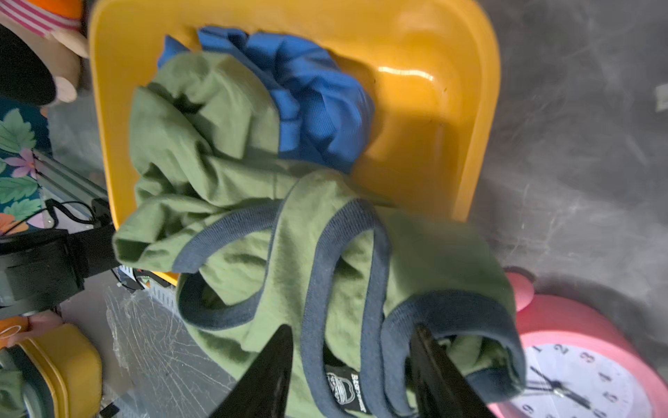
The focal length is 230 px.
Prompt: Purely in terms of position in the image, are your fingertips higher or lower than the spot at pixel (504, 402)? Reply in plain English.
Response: The fingertips are higher in the image.

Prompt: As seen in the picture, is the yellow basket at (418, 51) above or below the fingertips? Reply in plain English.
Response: The yellow basket at (418, 51) appears above the fingertips in the picture.

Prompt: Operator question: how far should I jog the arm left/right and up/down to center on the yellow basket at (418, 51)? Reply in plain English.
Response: To face the yellow basket at (418, 51) head-on, the hand should translate 51mm right and 104mm up.

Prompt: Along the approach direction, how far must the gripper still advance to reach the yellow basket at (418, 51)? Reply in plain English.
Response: Ignoring sideways offset, the yellow basket at (418, 51) is ahead of the fingertips along the gripper's axis by 133mm.

